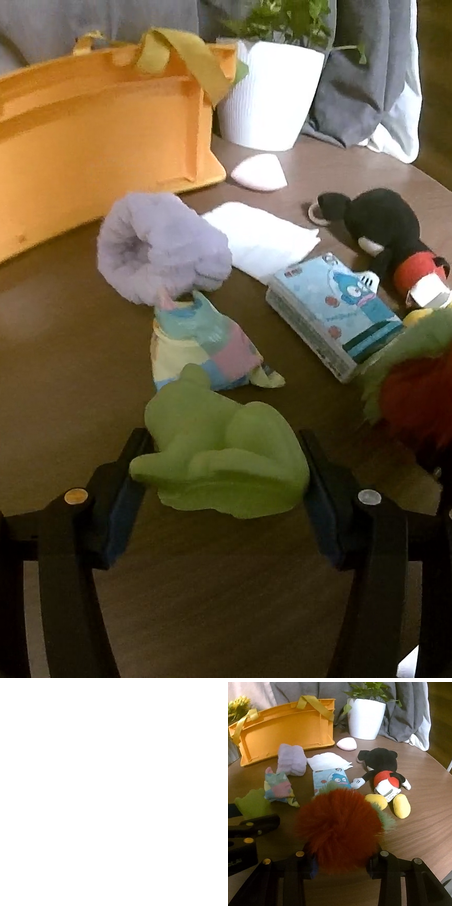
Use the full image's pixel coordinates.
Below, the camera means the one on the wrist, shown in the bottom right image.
Which one is less deep in the scene, the black mouse plush @ 385,773 or pixel 319,836?
pixel 319,836
Judging from the image, how far is the red fluffy pom-pom toy @ 340,827 from the black mouse plush @ 385,773? In mm, please.
approximately 131 mm
From this vantage point, how far off is pixel 413,790? In mm, please.
approximately 202 mm
Depth to the red fluffy pom-pom toy @ 340,827, please. In mm, please.
approximately 69 mm
The white plant pot @ 365,720 vs pixel 389,848: how much deeper into the scene is the first? In mm, please.
approximately 205 mm
